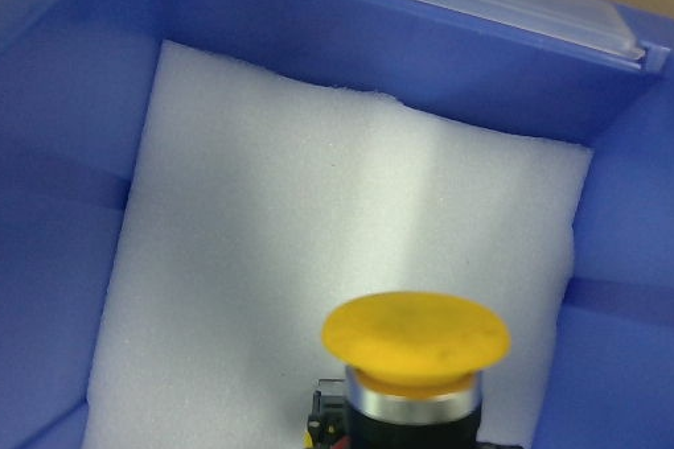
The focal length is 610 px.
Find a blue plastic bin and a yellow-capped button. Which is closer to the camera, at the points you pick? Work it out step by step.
Blue plastic bin: pixel (661, 432), depth ≈ 17.8 cm
Yellow-capped button: pixel (409, 340), depth ≈ 13.7 cm
Compare the depths: 13.7 < 17.8
Closer: yellow-capped button
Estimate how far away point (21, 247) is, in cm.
15.1
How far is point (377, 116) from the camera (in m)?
0.23
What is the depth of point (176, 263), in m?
0.23
